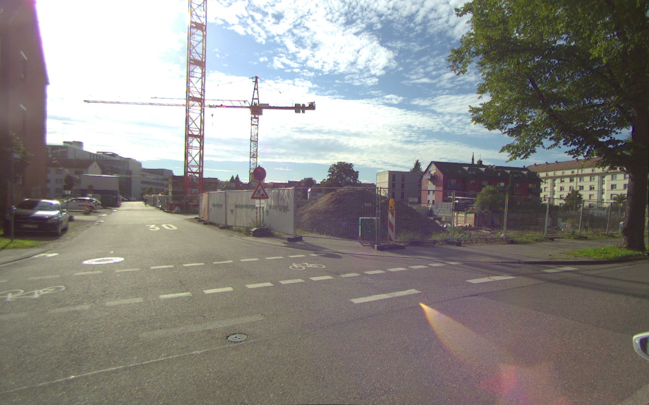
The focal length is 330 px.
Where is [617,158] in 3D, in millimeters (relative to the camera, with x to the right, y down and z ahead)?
(11308, -1756, 12963)

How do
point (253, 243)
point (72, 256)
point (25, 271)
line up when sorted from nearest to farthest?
1. point (25, 271)
2. point (72, 256)
3. point (253, 243)

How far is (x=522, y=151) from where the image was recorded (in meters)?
17.4

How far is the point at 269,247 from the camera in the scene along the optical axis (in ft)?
35.4

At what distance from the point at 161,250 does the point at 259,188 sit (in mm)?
5638

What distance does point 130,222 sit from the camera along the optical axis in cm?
2018

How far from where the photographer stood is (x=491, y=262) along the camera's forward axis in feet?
29.8

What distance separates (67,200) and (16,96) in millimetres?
23633

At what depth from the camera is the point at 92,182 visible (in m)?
66.4

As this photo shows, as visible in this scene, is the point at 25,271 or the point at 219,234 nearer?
the point at 25,271

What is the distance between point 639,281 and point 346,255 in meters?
6.75

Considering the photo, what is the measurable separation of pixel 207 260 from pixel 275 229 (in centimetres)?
645

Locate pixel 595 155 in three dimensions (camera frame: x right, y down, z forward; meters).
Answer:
(10.47, -1.86, 12.98)

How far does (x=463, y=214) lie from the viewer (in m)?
72.3

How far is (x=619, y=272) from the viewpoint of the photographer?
852 cm

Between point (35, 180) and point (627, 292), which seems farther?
point (35, 180)

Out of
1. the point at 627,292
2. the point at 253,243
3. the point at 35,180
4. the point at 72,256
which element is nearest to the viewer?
the point at 627,292

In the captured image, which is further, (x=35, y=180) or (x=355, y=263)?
(x=35, y=180)

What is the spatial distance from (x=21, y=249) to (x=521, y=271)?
13.9 metres

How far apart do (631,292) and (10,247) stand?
616 inches

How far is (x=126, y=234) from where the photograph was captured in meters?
13.9

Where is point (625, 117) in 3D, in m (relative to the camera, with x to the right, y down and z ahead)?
(11.90, -3.33, 13.25)

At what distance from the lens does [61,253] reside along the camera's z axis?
9.06 meters
